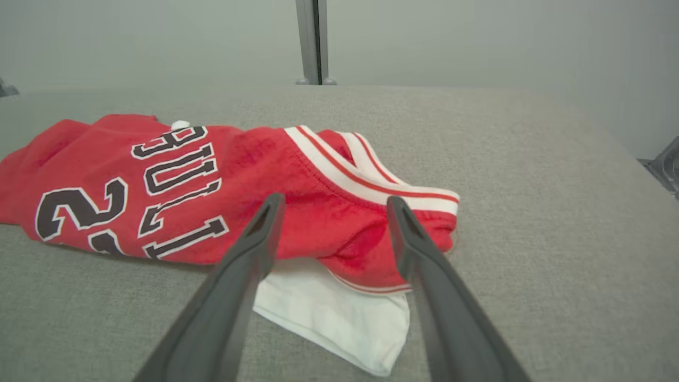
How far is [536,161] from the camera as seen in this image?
26.4cm

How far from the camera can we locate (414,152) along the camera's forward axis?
268 millimetres

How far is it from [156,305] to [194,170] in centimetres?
9.4

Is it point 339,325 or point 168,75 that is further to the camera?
point 168,75

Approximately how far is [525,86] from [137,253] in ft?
2.605

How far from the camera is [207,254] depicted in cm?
16.1

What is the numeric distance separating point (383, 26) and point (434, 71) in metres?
0.161

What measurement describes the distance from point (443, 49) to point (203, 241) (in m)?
0.635

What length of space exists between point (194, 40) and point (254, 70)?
0.152m

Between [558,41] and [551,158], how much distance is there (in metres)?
0.468

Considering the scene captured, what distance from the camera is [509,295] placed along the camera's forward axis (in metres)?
0.174

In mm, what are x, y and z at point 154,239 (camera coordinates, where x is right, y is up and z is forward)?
(-116, -32, 161)

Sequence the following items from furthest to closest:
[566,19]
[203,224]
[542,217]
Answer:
[566,19], [542,217], [203,224]

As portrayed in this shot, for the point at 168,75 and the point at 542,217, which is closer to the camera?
the point at 542,217

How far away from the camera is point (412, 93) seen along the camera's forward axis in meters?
0.364

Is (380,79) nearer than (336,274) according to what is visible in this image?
No

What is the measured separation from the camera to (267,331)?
0.526 ft

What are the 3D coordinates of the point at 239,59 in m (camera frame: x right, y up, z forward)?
(-0.249, 0.322, 0.647)

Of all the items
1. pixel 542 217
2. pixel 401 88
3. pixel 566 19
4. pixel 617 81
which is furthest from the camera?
pixel 617 81

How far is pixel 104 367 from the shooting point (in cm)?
14.7

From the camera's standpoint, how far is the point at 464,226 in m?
0.208

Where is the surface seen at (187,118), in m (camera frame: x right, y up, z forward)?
(-0.188, 0.086, 0.320)

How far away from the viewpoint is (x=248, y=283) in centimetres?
7.2
